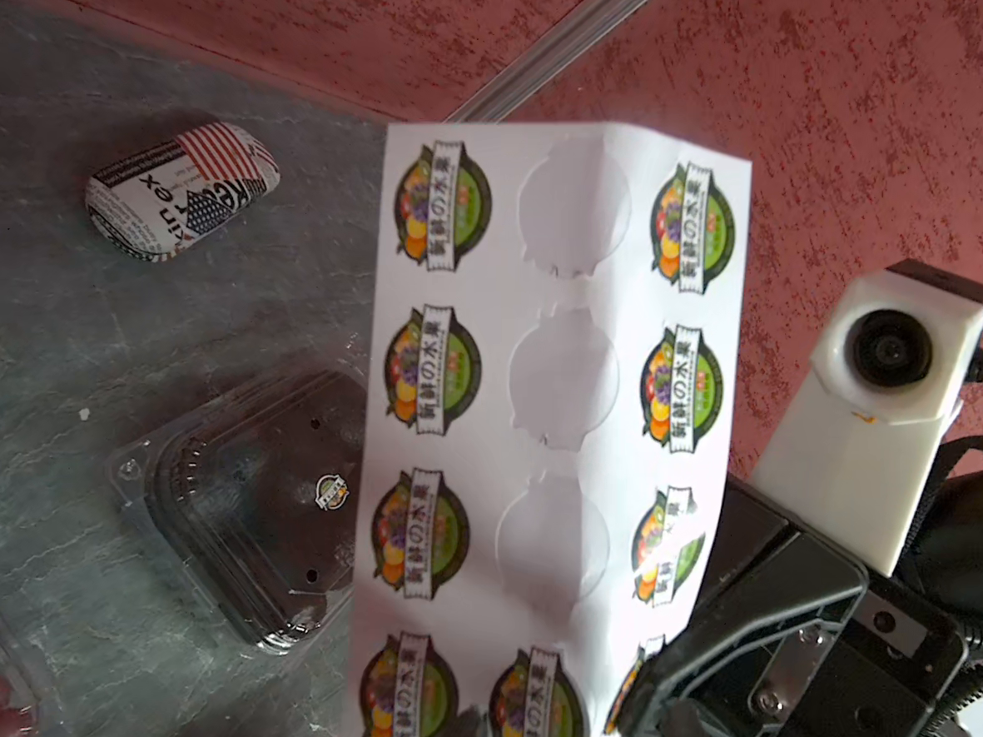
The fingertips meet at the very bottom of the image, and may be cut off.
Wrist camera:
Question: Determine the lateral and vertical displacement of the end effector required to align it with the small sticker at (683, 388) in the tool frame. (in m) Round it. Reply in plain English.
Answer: 0.02 m to the right and 0.05 m up to line up with the small sticker at (683, 388).

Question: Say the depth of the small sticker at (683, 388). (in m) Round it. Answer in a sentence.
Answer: It's roughly 0.10 m from the lens.

